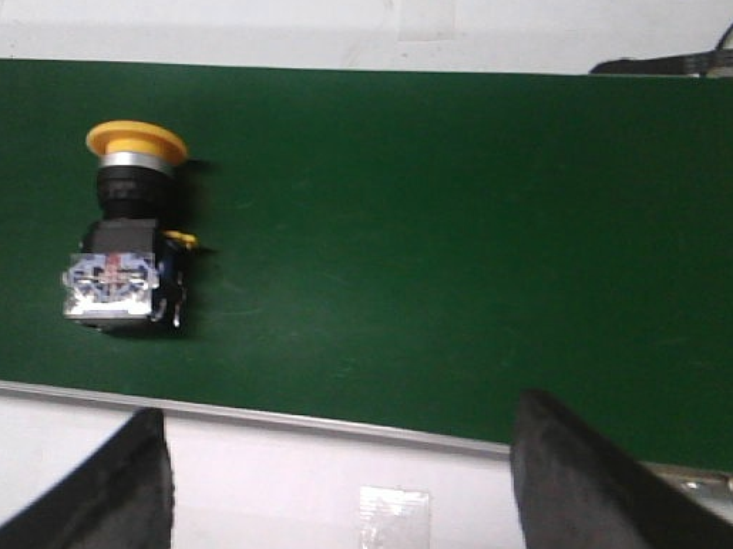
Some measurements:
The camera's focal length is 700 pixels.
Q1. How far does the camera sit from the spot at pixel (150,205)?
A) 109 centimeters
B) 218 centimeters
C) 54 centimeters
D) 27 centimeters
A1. D)

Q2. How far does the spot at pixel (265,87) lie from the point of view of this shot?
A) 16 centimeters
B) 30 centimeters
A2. B)

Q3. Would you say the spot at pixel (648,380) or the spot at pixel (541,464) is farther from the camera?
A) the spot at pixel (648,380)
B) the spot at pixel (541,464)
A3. A)

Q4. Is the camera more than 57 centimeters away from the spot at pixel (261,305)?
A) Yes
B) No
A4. B)

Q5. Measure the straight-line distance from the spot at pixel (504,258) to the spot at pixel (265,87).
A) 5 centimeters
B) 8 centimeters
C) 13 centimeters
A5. C)

